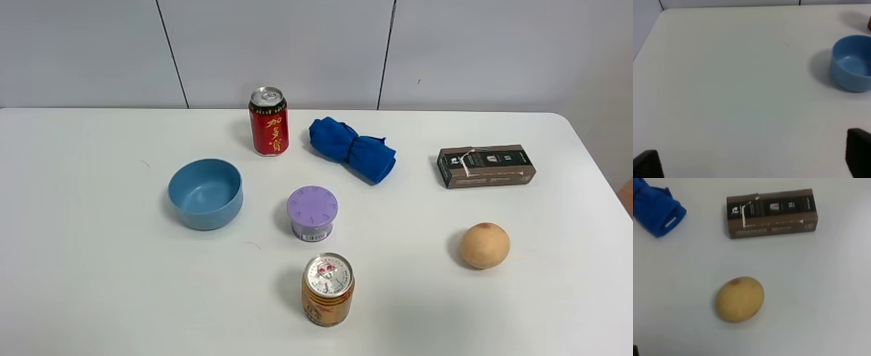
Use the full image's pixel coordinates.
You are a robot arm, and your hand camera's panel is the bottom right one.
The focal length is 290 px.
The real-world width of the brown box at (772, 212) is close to 6.8 centimeters.
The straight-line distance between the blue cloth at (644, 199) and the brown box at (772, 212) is 21.2 centimeters.
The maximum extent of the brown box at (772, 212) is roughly 14.4 centimeters.
